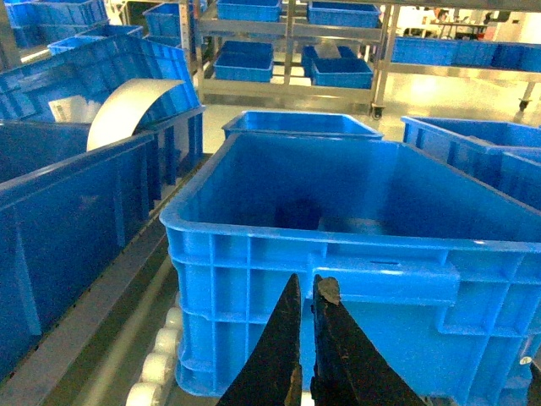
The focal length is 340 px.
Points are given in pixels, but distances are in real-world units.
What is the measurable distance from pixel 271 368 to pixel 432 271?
0.196 meters

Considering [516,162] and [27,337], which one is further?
[516,162]

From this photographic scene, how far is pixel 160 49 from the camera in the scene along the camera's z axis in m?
0.773

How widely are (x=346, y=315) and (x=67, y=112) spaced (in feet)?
2.368

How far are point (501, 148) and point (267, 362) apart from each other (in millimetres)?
687

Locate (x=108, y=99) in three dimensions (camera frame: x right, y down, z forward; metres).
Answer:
(-0.289, -0.192, 0.581)

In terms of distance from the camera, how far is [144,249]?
48.6 centimetres

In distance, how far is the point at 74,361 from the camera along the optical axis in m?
0.304

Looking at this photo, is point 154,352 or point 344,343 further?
point 154,352

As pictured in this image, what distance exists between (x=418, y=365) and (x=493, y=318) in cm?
7.2

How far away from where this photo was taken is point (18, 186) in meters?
0.290

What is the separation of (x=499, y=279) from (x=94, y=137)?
23.10 inches

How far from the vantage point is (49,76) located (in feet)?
1.995

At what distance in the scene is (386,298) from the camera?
234mm

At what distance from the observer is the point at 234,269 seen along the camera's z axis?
24.6 centimetres

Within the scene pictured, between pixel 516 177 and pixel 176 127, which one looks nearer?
pixel 516 177

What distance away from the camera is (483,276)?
242mm

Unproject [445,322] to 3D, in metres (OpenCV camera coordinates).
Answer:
(0.131, 0.087, 0.264)

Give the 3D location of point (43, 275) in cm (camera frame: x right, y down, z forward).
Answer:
(-23.5, 6.4, 34.1)

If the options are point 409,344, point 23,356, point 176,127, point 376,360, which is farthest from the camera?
point 176,127

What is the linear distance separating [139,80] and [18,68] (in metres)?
0.213

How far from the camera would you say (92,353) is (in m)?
0.328

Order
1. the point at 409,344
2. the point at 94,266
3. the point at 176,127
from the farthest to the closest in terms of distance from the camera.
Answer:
the point at 176,127, the point at 94,266, the point at 409,344
